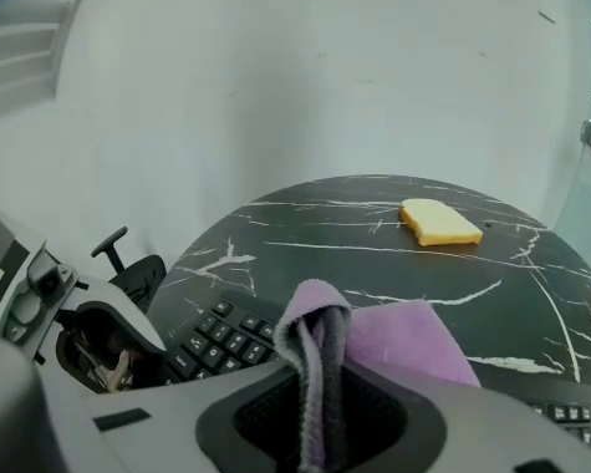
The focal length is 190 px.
Operator: the depth at the point at column 164, row 233?
Robot: roughly 88.7 cm
Operator: How far off is the point at column 219, row 207 from whoever took this picture?
Robot: roughly 74.3 cm
Operator: At what distance from the camera does the point at column 433, row 126 appear?
Robot: roughly 43.8 cm
Operator: I'd like the distance from the camera to the point at column 195, row 336.
Robot: roughly 14.3 cm
Operator: How far back from the lens is the point at column 166, row 339?
Robot: roughly 16.9 cm
